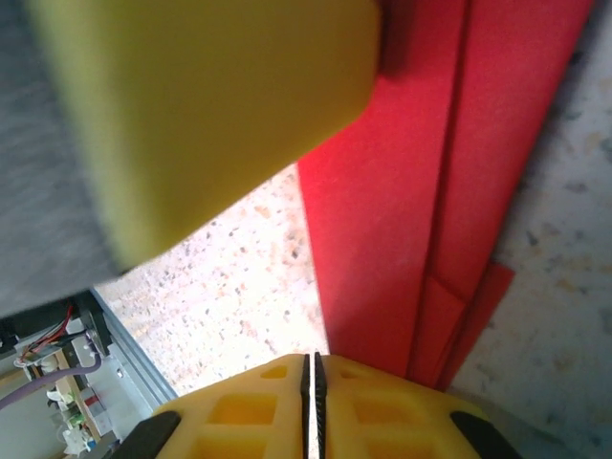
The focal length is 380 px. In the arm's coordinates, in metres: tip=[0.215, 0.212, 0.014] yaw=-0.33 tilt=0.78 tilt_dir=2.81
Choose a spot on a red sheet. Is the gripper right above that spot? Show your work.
Red sheet: pixel (370, 179)
Where the gripper would land: (338, 352)
Offset right in the image ≈ 0.009 m
Offset up in the image ≈ 0.051 m
Image right, in the arm's axes = (cos(yaw), sin(yaw)) = (cos(-0.33), sin(-0.33)) = (0.946, -0.324)
Image up, in the arm's axes = (-sin(yaw), cos(yaw)) = (0.324, 0.946)
Move = offset right * image right + offset up * image up = 0.009 * (0.946, -0.324) + 0.051 * (0.324, 0.946) = (0.025, 0.045) m
Target = tip + move = (0.215, 0.212) + (0.025, 0.045) = (0.240, 0.257) m
Length of the move = sqrt(0.025^2 + 0.045^2) = 0.051 m
Lined up (within 0.02 m)? 0.051 >= 0.02, so no
